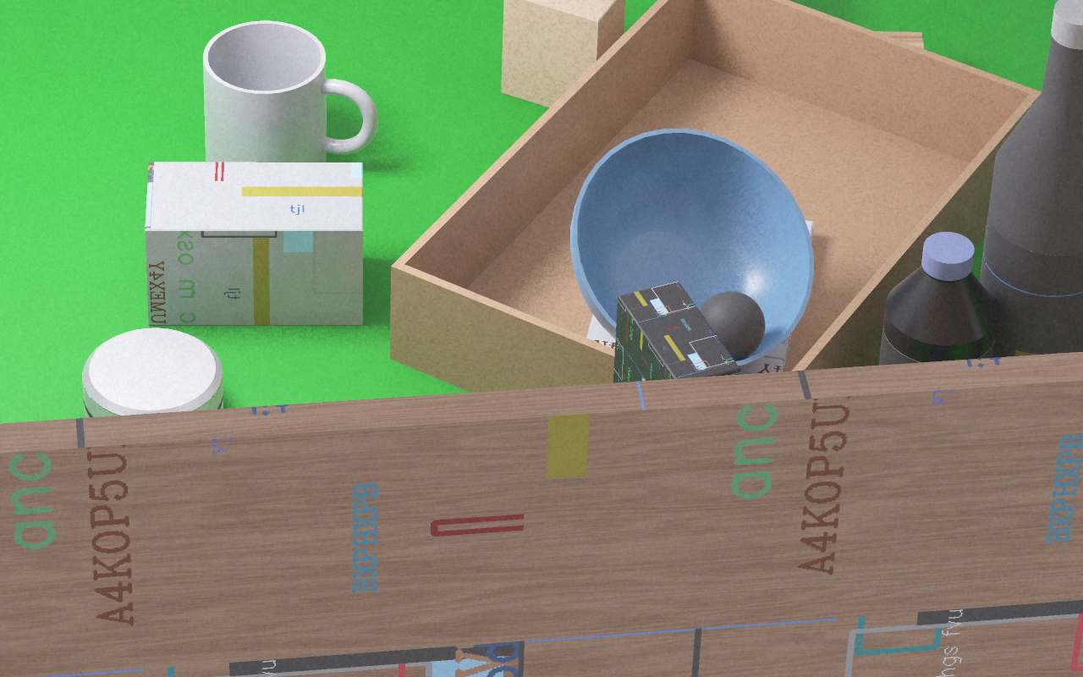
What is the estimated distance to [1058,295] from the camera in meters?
2.537

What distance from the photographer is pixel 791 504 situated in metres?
1.982

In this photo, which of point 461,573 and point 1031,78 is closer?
point 461,573

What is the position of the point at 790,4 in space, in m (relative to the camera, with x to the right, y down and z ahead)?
(0.166, -0.222, 2.831)

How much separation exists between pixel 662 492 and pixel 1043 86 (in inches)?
23.95

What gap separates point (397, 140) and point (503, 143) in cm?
7.0

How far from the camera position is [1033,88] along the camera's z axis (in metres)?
2.894

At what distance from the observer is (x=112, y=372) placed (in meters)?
2.586

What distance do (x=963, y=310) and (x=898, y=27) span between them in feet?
1.547

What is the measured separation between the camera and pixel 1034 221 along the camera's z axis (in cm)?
250.5

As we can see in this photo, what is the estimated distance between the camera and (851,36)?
2.816m

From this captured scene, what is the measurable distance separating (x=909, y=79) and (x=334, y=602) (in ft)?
3.088

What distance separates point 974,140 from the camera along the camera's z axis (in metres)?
2.810

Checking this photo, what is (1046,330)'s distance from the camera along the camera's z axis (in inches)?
100.56

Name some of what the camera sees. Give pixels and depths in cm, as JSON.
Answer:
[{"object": "ball", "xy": [735, 321], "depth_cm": 259.3}, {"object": "bowl", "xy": [691, 229], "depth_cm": 268.0}]

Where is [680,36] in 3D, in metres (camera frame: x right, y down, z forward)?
(0.094, -0.204, 2.873)

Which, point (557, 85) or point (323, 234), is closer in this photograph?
point (323, 234)
